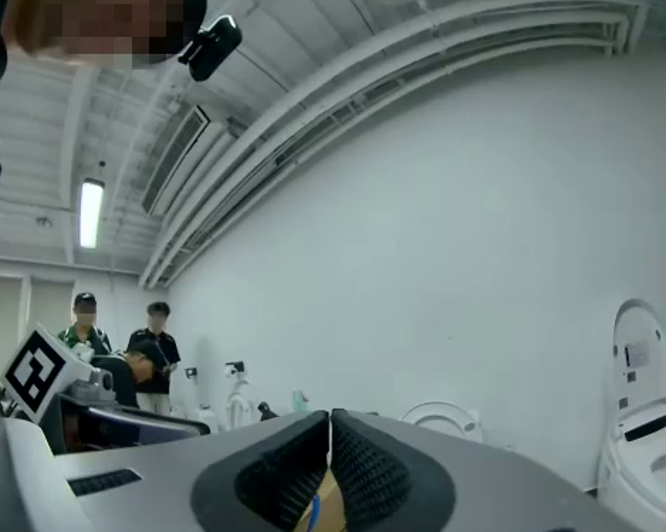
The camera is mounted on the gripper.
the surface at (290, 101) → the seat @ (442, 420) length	2.0 m.
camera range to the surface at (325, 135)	1.7 m.
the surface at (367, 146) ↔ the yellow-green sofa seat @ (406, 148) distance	Not in frame.
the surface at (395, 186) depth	1.3 m.
